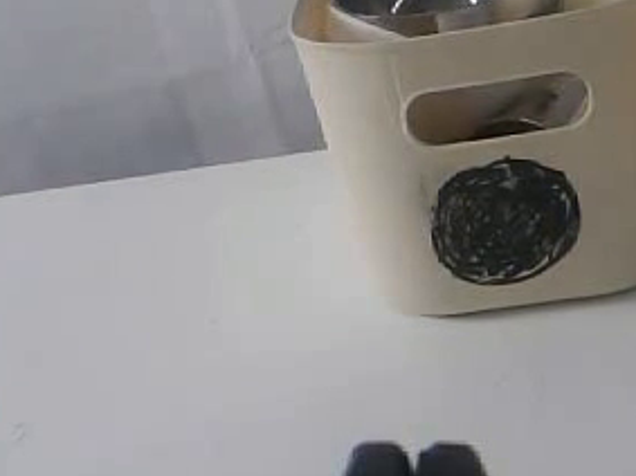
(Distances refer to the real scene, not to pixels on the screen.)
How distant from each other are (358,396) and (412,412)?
0.097 feet

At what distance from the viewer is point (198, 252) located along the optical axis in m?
0.65

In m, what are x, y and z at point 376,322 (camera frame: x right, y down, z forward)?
(0.029, 0.041, 0.538)

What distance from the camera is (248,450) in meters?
0.47

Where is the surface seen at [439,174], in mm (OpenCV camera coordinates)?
(52, -28, 475)

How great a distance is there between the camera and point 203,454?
0.47 m

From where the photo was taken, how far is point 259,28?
2.581ft

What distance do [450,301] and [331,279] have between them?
0.311 feet

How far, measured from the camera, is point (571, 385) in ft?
1.49

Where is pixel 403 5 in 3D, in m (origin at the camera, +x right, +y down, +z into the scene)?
(0.044, -0.119, 0.561)

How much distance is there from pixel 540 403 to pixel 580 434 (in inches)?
1.09

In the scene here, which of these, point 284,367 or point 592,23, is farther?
point 284,367

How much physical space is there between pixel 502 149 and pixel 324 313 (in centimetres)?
14.1

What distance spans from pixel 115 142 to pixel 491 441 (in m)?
0.49

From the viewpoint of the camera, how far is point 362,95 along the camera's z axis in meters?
0.46

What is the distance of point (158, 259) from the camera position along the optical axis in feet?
2.17

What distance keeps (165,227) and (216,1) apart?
0.595ft

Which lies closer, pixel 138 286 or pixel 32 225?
pixel 138 286

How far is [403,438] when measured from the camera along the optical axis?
0.45m

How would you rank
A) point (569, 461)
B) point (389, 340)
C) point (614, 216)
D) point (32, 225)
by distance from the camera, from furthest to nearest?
point (32, 225)
point (389, 340)
point (614, 216)
point (569, 461)

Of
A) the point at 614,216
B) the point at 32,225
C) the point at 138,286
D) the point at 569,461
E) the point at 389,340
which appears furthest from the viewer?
the point at 32,225

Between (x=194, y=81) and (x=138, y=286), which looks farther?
(x=194, y=81)

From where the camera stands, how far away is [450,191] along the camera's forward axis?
1.569 ft
